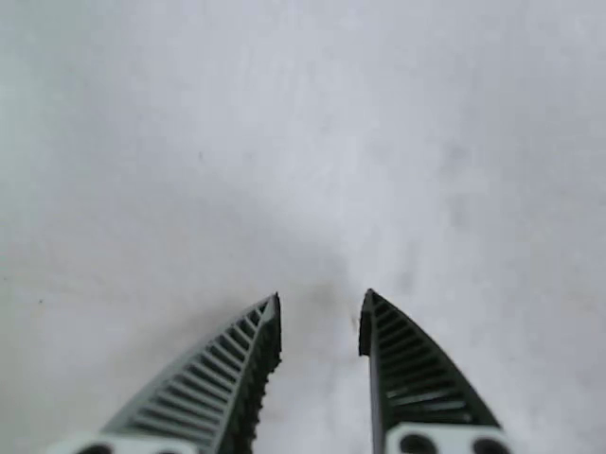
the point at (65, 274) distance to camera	13.8cm
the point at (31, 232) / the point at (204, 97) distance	7.0cm
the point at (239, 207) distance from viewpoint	13.7cm
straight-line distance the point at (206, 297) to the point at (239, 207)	3.1cm
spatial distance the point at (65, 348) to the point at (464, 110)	14.9cm
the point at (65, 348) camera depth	13.8cm
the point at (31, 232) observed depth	13.8cm
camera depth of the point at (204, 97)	13.8cm
